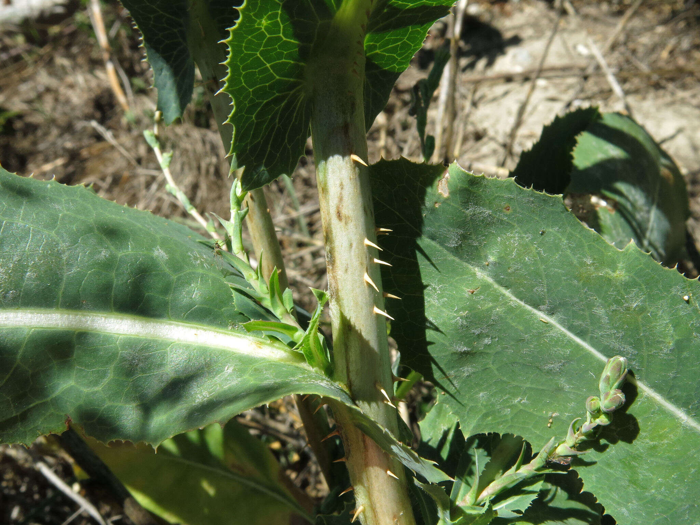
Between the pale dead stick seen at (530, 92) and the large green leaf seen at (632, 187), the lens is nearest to the large green leaf.
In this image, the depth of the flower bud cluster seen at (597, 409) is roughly 14.3 cm.
